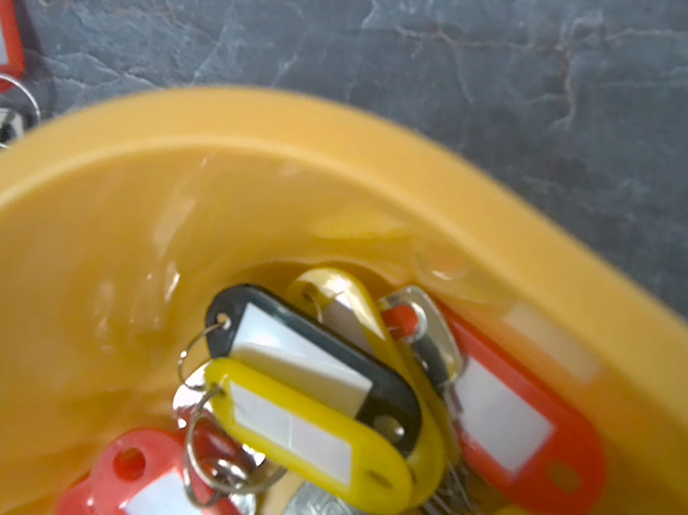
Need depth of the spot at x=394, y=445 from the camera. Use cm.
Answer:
8.8 cm
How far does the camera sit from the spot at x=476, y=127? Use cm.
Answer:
10.7 cm
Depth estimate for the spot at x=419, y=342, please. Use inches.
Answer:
3.6 in
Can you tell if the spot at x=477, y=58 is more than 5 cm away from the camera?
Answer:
yes
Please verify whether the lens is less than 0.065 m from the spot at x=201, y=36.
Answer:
no
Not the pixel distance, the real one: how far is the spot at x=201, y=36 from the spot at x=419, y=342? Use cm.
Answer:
8.9 cm
